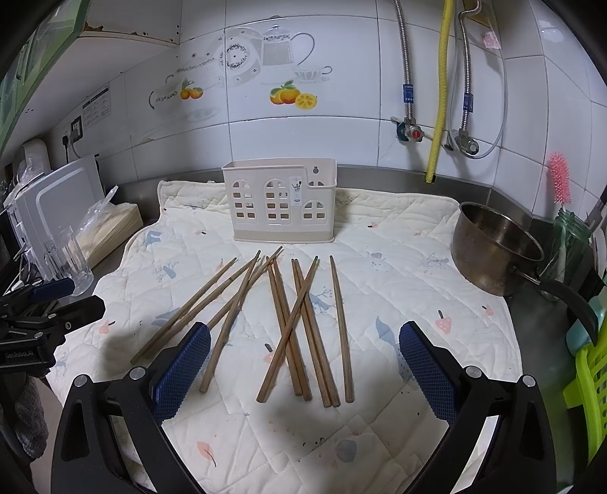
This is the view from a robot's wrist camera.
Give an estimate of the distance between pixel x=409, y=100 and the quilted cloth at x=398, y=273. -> 33.6 cm
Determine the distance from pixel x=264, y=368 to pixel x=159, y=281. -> 24.7 cm
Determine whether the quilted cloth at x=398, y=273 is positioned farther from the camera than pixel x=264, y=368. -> yes
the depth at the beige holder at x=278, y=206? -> 39.0 cm
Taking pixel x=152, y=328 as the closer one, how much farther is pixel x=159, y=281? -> 8.2 cm
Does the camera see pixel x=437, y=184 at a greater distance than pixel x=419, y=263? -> yes
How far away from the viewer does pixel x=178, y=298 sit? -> 31.2 cm
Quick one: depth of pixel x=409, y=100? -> 34.5 cm
